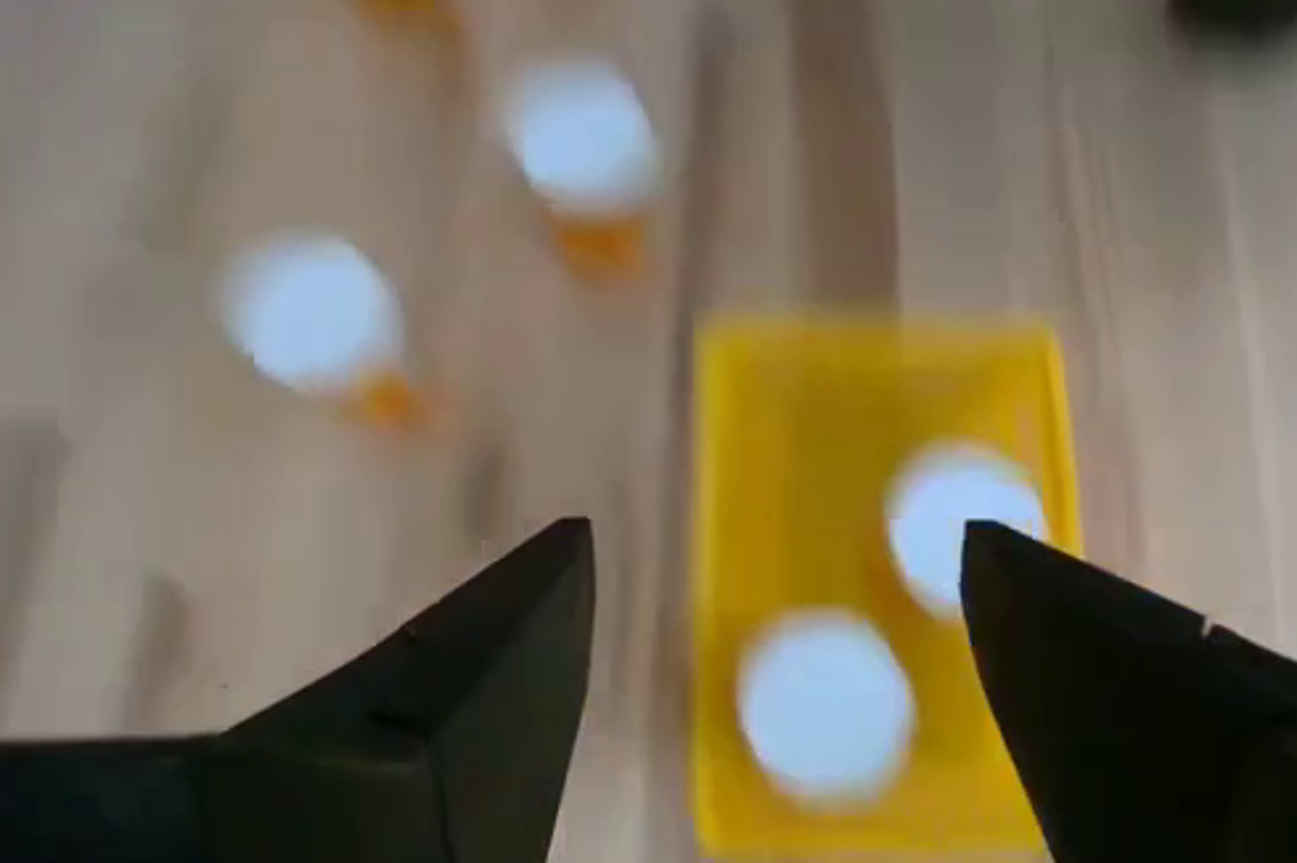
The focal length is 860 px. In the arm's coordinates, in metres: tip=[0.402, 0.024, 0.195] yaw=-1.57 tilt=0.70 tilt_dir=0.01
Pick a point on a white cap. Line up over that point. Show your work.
White cap: at (827, 689)
Spot straight below the gripper: (754, 635)
Gap right in the picture ≈ 0.019 m
Gap up in the picture ≈ -0.014 m
Picture right, in the arm's axes = (cos(yaw), sin(yaw)) = (cos(-1.57), sin(-1.57)) = (0.001, -1.000)
Picture up, in the arm's axes = (-sin(yaw), cos(yaw)) = (1.000, 0.001)
Move = gap right × picture right + gap up × picture up = 0.019 × (0.001, -1.000) + (-0.014) × (1.000, 0.001) = (-0.014, -0.019) m
Target = tip + move = (0.402, 0.024) + (-0.014, -0.019) = (0.388, 0.005) m
Length of the move = √((-0.014)² + (-0.019)²) = 0.024 m
Already lined up (within 0.02 m)? 0.024 ≥ 0.02, so no
